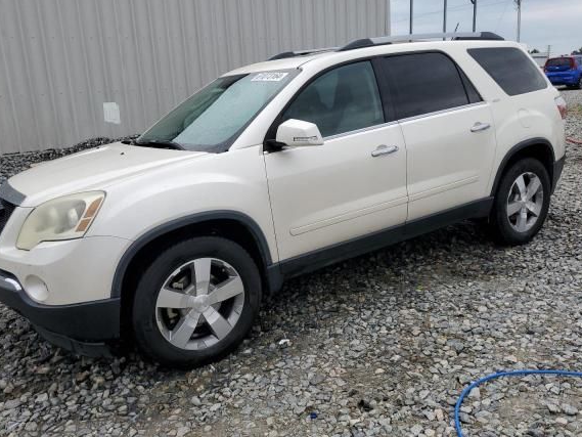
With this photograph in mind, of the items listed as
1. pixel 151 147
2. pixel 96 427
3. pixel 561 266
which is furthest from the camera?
pixel 561 266

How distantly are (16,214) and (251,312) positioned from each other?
1.40 meters

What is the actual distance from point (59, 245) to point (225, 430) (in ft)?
4.00

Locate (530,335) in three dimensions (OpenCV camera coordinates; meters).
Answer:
(1.46, 0.71, 3.26)

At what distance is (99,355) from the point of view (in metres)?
2.80

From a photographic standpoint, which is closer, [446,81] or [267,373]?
[267,373]

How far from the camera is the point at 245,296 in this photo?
3.11 metres

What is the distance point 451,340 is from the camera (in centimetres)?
325

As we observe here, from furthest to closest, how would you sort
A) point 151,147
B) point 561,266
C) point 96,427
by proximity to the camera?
point 561,266 → point 151,147 → point 96,427

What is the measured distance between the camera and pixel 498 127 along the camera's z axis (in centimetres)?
422

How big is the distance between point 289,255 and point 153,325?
935mm

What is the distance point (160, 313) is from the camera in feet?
9.36

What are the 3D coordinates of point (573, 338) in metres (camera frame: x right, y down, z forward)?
(1.69, 0.72, 3.20)

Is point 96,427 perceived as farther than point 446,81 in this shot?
No

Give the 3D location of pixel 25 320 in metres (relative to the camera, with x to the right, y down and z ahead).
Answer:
(-1.87, 0.72, 3.70)

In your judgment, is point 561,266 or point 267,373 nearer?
point 267,373

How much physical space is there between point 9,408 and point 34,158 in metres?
6.11

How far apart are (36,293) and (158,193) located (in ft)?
2.58

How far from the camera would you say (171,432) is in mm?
2586

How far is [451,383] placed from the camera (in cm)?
281

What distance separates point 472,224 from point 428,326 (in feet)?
7.17

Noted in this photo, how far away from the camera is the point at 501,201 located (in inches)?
173

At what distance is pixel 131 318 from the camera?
2809mm
